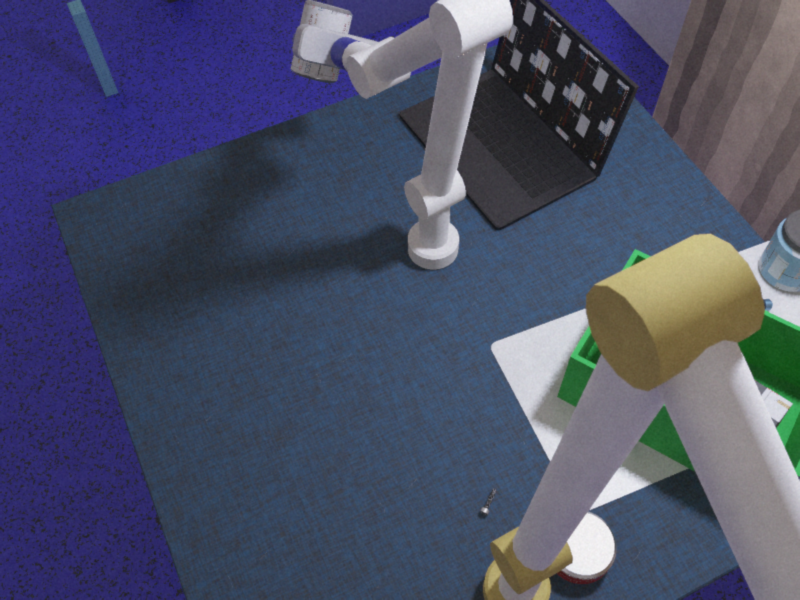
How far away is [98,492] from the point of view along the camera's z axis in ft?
5.99

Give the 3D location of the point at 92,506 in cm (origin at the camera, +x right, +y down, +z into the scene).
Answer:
(-66.5, 44.6, 180.9)

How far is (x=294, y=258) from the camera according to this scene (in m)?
1.31

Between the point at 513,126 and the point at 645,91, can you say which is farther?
the point at 645,91

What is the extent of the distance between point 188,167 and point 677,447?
2.931 ft

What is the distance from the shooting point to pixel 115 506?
1.81 m

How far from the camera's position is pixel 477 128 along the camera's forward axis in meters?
1.44

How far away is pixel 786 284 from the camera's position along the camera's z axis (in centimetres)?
124.8

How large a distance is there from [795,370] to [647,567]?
0.35 m

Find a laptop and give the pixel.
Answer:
[536,117]

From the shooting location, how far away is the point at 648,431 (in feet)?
3.63

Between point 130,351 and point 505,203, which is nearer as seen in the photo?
point 130,351

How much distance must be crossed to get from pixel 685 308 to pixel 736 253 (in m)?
0.04

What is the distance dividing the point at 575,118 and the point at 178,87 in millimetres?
1502

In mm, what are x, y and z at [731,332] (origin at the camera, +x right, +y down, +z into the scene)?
(166, 16, 418)

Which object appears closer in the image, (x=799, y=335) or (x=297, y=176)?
(x=799, y=335)

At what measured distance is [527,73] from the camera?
1.43m

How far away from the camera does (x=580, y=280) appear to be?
128.3 cm
